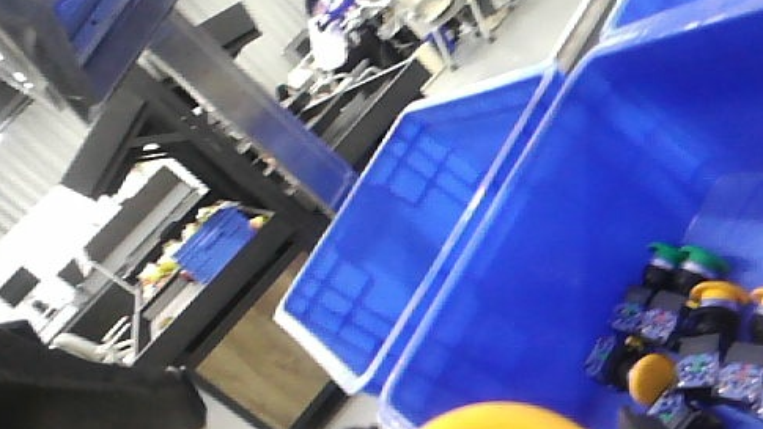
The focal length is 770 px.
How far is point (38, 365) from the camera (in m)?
0.231
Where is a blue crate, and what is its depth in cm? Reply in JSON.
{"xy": [379, 264], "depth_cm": 99.8}
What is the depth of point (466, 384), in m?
0.578
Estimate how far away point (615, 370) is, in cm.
58.0
